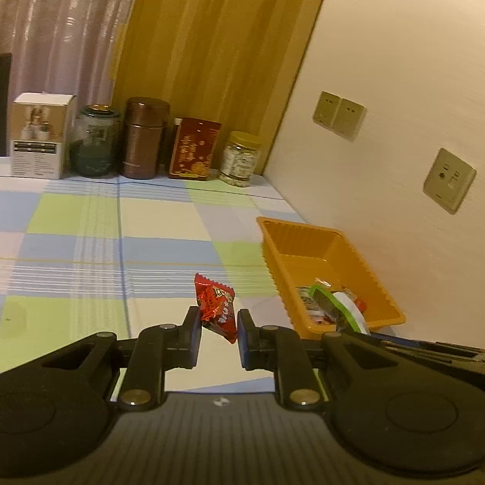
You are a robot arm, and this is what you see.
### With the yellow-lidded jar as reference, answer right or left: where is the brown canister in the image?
left

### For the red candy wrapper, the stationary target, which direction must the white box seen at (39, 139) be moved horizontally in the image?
right

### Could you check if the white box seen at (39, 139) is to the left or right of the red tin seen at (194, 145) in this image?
left

